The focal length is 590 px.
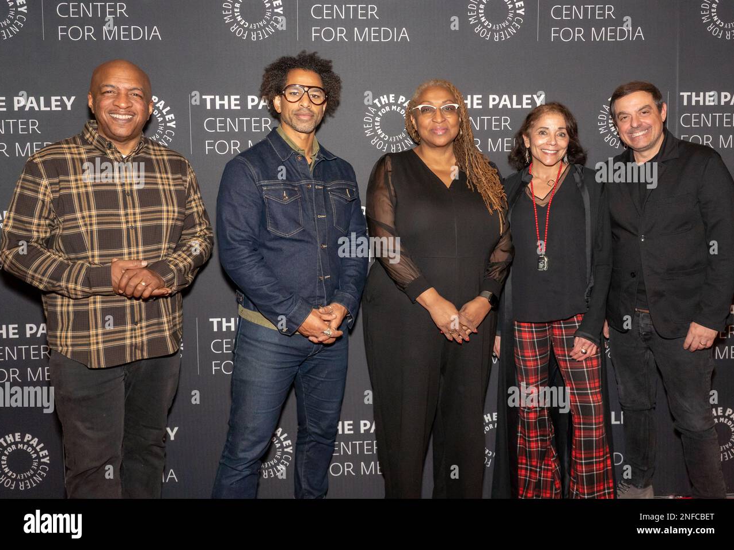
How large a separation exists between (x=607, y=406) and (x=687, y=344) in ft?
1.54

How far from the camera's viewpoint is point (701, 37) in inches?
131

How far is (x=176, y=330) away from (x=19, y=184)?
86cm

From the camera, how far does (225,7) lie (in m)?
3.17

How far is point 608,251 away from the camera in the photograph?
2816 millimetres

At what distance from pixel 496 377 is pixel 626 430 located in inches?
28.6

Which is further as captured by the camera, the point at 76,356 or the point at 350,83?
the point at 350,83

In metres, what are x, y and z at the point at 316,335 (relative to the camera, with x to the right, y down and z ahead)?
(-0.21, 0.26, 2.49)

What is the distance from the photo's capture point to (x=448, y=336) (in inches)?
103

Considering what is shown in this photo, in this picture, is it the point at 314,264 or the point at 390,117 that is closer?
the point at 314,264

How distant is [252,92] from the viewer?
3.22 m

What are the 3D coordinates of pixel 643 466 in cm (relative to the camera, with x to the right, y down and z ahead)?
(144, 100, 307)

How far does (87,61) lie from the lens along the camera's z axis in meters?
3.15

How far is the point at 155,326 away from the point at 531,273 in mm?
1719

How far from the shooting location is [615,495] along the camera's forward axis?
2.93 m

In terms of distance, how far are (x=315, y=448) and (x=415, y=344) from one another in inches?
27.1

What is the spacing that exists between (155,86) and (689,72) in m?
2.97

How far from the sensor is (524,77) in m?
3.31

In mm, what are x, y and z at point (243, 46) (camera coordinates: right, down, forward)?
(-664, -1230, 3186)

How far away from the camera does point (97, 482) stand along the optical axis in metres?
2.42

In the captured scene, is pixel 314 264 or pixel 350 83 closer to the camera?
pixel 314 264
